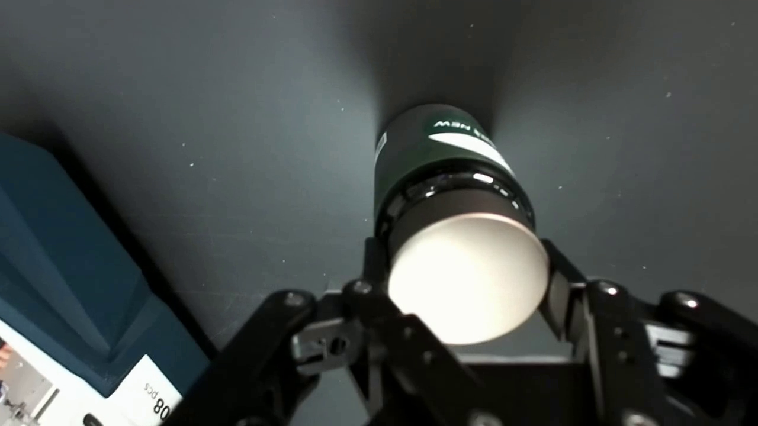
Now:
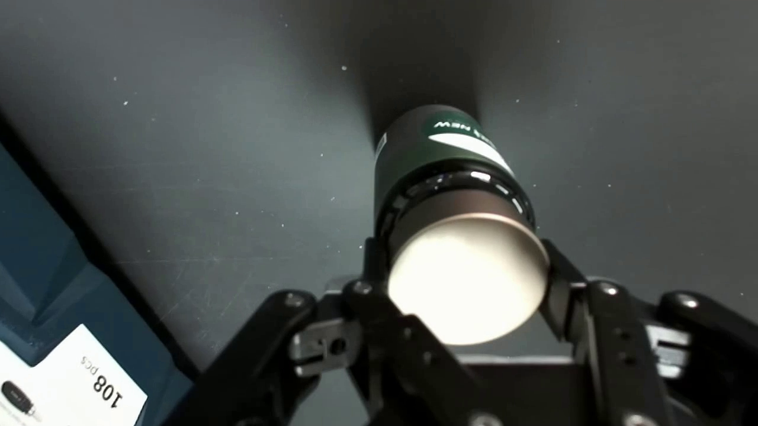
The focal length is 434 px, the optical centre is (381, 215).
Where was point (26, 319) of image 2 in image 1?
[102, 356]
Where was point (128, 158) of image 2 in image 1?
[191, 209]
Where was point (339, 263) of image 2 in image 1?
hidden
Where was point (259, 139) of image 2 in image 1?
[308, 202]
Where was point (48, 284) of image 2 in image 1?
[119, 322]
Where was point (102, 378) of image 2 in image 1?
[160, 401]
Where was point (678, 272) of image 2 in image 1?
hidden
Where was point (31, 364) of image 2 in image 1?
[105, 396]
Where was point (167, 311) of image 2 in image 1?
[216, 333]
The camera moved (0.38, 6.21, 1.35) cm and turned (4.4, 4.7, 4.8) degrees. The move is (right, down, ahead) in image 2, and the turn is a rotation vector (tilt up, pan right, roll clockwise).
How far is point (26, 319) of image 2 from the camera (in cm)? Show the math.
In image 1: (102, 356)
Lens distortion: small
Corrected for the turn = (102, 356) rotated by (-4.4, -4.7, -4.8) degrees = (54, 430)
Disparity in y = 430 − 319 = 111 px
Pixels from centre = 430 − 215 = 215 px
Depth = (focal length × move down − pixels from centre × move ahead) ÷ disparity = (434 × 6.21 − 215 × 1.35) ÷ 111 = (2695.14 − 290.25) ÷ 111 = 2404.89 ÷ 111 = 21.7 cm
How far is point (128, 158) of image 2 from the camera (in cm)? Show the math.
In image 1: (191, 209)
Lens distortion: small
Corrected for the turn = (191, 209) rotated by (-4.4, -4.7, -4.8) degrees = (148, 261)
Disparity in y = 261 − 158 = 103 px
Pixels from centre = 261 − 215 = 46 px
Depth = (focal length × move down − pixels from centre × move ahead) ÷ disparity = (434 × 6.21 − 46 × 1.35) ÷ 103 = (2695.14 − 62.1) ÷ 103 = 2633.04 ÷ 103 = 25.6 cm
